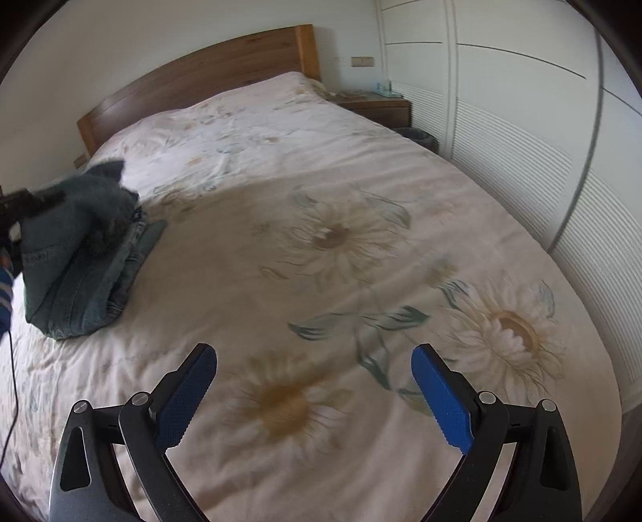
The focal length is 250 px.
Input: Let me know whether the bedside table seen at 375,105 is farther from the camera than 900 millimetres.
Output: yes
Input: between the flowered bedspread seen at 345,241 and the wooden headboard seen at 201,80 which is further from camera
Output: the wooden headboard
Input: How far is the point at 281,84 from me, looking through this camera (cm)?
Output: 100.9 centimetres
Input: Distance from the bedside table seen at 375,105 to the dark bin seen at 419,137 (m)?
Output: 0.329 metres
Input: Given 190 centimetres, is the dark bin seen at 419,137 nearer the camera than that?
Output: yes
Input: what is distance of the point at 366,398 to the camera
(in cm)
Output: 15.7 centimetres
